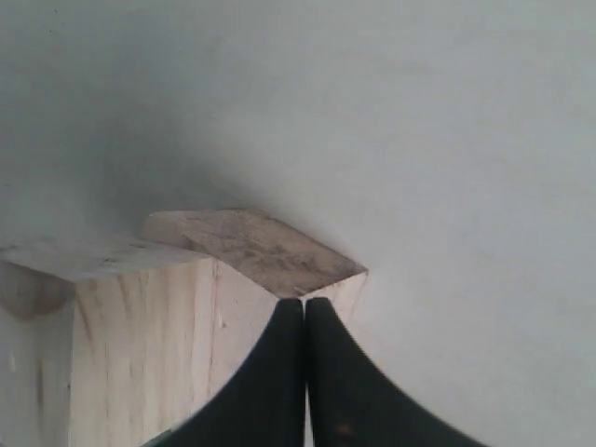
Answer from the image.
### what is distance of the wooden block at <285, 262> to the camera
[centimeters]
~20.8 centimetres.

